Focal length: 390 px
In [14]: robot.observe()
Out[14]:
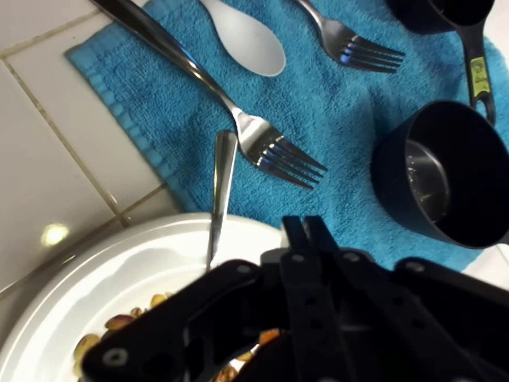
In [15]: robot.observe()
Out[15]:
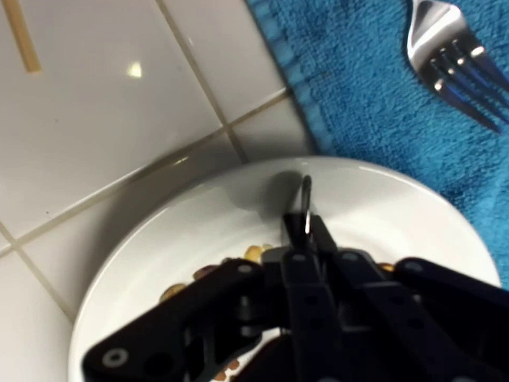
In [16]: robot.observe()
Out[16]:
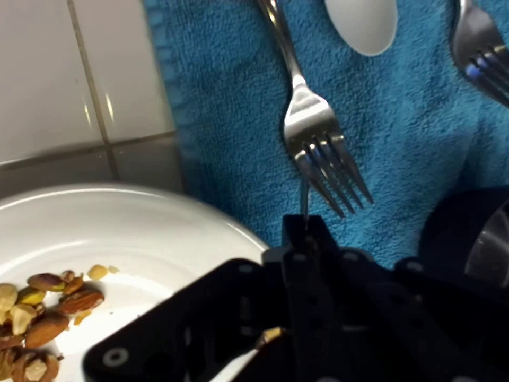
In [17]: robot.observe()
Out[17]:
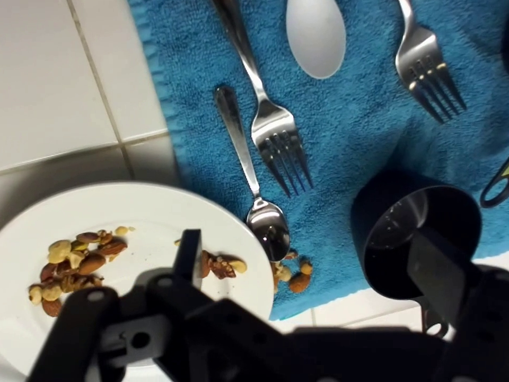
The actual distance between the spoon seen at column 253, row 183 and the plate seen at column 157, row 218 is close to 7 cm.
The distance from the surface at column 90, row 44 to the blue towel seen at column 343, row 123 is 17 cm.
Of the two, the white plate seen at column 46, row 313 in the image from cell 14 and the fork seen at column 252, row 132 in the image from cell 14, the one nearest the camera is the white plate.
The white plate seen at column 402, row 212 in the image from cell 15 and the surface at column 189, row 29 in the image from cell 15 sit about 12 cm from each other.
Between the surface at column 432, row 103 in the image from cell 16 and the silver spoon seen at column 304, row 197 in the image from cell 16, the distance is 9 cm.
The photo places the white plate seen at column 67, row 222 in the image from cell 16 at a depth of 17 cm.
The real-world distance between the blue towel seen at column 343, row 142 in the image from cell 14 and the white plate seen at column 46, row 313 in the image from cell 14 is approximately 21 cm.
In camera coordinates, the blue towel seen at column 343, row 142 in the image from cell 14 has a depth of 28 cm.
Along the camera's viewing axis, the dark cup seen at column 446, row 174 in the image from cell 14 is 31 cm out.
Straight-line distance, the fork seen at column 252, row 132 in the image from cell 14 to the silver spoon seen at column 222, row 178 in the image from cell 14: 4 cm.
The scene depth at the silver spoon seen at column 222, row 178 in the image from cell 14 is 23 cm.
